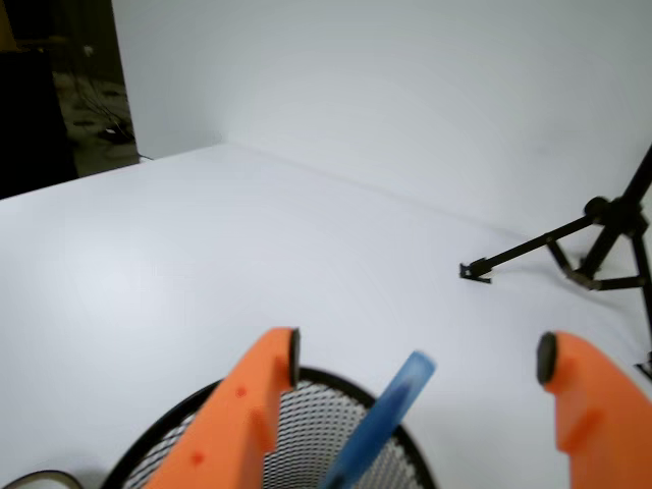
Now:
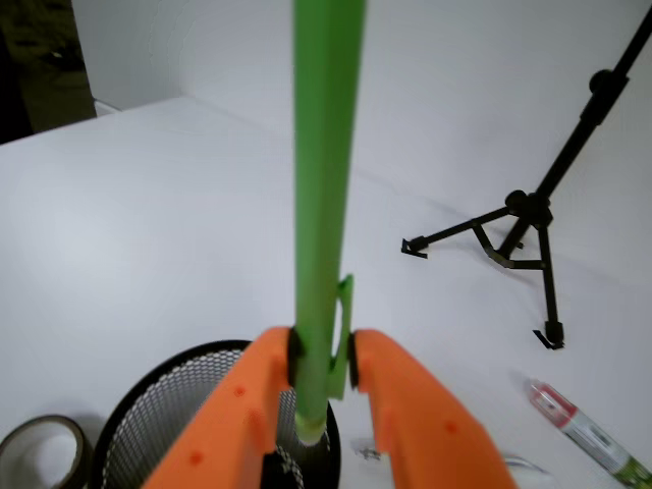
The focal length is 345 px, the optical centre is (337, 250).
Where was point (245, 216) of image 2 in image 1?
[282, 246]
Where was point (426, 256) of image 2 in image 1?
[490, 281]
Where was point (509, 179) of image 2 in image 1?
[576, 193]
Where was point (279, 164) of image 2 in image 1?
[316, 196]
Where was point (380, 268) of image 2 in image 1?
[438, 296]
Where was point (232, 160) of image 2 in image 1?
[268, 195]
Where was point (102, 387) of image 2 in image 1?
[114, 437]
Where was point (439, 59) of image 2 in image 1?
[482, 73]
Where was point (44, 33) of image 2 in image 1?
[99, 113]
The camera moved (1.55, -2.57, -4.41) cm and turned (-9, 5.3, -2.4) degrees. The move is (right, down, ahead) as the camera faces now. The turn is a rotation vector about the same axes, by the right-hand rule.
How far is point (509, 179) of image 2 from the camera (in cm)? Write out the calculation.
In image 1: (576, 193)
Lens distortion: small
Without the rotation = (576, 193) rotated by (9, -5.3, 2.4) degrees = (542, 150)
Disparity in x = 542 - 509 = 33 px
Pixels from centre = 542 - 337 = 205 px
Depth = (focal length * move right - pixels from centre * move ahead) / disparity = (345 * 1.55 - 205 * (-4.41)) / 33 = (534.75 - (-904.05)) / 33 = 1438.8 / 33 = 43.6 cm
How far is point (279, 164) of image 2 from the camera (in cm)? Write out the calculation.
In image 1: (316, 196)
Lens distortion: small
Without the rotation = (316, 196) rotated by (9, -5.3, 2.4) degrees = (286, 136)
Disparity in y = 136 - 164 = -28 px
Pixels from centre = 136 - 250 = -114 px
Depth = (focal length * move down - pixels from centre * move ahead) / disparity = (345 * (-2.57) - (-114) * (-4.41)) / (-28) = (-886.65 - 502.74) / (-28) = -1389.39 / (-28) = 49.6 cm
